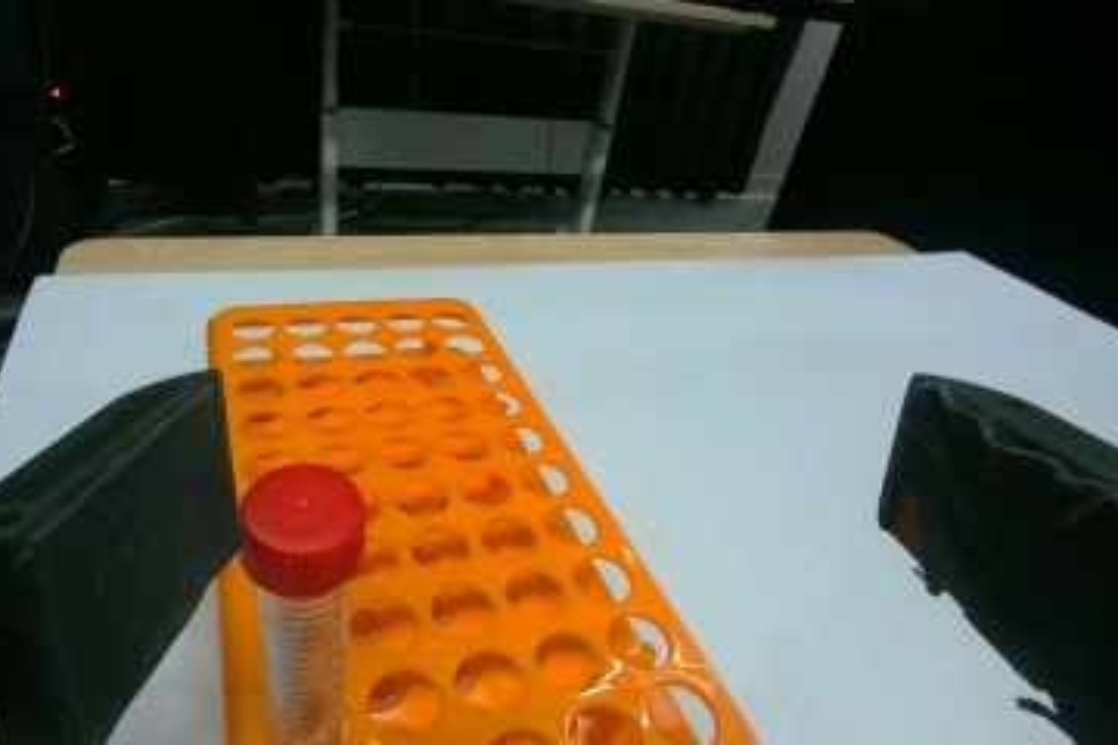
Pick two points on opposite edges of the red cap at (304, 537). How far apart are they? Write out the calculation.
True span ≈ 2.2 cm
Endpoints: (304, 467), (304, 597)
Apparent span = 597 - 467 = 130 px
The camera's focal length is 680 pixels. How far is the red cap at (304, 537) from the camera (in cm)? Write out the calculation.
Distance from the camera = focal length · true span / apparent span = 680 · 2.2 / 130 = 11.5 cm
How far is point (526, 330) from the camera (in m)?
0.42
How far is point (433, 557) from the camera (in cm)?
20.6
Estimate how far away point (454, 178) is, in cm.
232.1
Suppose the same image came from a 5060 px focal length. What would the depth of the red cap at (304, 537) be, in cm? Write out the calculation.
Distance from the camera = focal length · true span / apparent span = 5060 · 2.2 / 130 = 85.6 cm
